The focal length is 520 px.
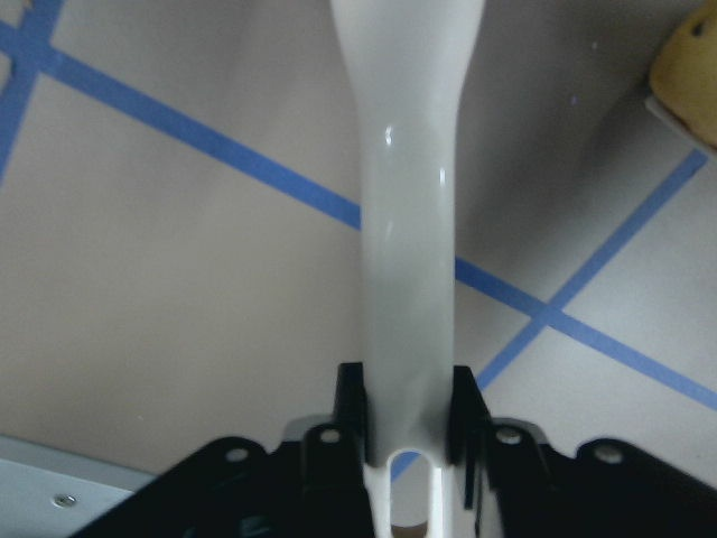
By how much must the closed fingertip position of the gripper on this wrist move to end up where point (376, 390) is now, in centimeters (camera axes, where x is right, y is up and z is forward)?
(-0.9, 0.7, -2.4)

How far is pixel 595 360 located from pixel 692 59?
0.537ft

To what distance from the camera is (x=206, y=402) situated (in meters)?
0.262

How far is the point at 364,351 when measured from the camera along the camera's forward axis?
13.8cm

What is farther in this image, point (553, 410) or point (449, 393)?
point (553, 410)

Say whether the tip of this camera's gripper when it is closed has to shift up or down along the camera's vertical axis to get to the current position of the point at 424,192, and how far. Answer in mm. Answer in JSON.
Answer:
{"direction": "up", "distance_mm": 57}

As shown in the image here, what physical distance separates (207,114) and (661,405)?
28.9 cm

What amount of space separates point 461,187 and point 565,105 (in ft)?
0.165

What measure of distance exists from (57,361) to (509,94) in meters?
0.226

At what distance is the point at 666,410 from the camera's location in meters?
0.307

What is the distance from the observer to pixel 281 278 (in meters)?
0.229

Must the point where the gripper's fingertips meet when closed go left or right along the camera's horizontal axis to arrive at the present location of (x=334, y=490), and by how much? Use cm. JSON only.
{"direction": "left", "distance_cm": 1.7}

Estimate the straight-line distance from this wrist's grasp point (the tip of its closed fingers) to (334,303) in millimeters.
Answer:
87

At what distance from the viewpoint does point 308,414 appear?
0.900ft

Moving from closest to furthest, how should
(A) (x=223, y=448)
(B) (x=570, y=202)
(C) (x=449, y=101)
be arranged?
(A) (x=223, y=448)
(C) (x=449, y=101)
(B) (x=570, y=202)

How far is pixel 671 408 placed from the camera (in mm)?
306

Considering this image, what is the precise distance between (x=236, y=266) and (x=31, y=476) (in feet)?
0.514

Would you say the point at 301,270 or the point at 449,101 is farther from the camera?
the point at 301,270

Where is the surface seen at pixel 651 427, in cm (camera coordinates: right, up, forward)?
(17.0, -9.6, 31.4)

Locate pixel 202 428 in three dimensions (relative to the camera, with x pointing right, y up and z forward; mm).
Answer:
(-85, -83, 270)

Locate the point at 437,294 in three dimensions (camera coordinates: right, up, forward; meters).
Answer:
(0.017, -0.007, 0.132)

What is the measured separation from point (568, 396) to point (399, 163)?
218 mm

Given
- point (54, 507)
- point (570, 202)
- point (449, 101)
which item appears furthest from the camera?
point (54, 507)

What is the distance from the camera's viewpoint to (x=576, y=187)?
22.3 centimetres

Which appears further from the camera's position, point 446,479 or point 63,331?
point 63,331

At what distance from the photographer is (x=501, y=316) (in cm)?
25.5

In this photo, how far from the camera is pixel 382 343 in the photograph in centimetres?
13.3
